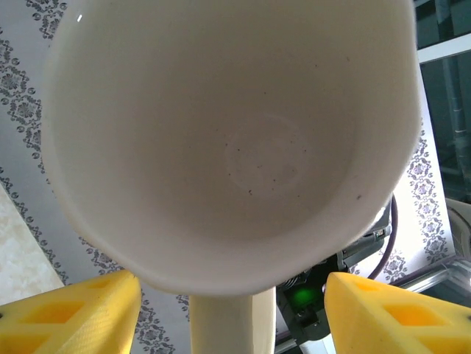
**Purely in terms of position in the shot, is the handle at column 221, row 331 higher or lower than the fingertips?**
lower

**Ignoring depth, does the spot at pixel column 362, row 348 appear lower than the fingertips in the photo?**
yes

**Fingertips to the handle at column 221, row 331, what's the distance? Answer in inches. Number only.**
1.0

